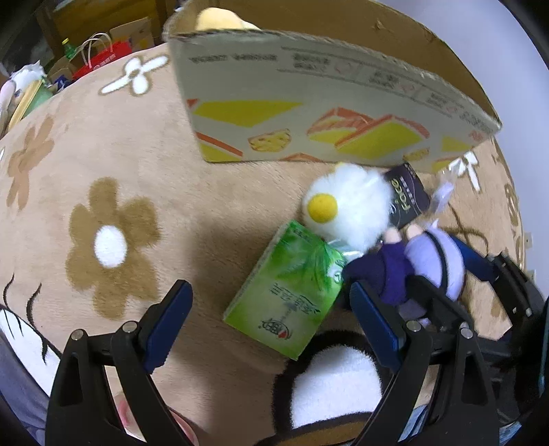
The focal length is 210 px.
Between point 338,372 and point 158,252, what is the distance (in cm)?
16.7

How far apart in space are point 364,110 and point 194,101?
0.093 metres

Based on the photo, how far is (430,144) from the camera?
0.126 m

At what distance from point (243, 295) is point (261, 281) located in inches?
0.52

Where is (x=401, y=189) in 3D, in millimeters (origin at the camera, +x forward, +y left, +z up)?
(147, -105, 28)

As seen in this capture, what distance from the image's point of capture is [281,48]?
0.203 feet

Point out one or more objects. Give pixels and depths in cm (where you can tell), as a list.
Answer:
- yellow plush (219, 22)
- black-and-white plush (333, 384): 13.0 cm
- yellow ball (347, 209): 11.0 cm
- cardboard box (308, 113): 10.6 cm
- green tissue pack (292, 292): 11.5 cm

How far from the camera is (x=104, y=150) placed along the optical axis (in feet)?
0.486

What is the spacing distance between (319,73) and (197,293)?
0.149m

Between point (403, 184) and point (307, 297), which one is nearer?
point (307, 297)

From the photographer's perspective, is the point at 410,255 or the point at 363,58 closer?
the point at 363,58

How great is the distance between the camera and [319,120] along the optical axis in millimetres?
112

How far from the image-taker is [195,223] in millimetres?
145

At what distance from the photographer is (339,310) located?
145mm

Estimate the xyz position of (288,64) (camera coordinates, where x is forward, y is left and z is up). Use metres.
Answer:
(0.070, -0.007, 0.067)

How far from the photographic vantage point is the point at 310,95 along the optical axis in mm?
91

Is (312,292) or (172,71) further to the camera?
(172,71)

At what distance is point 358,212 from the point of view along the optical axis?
10.9cm
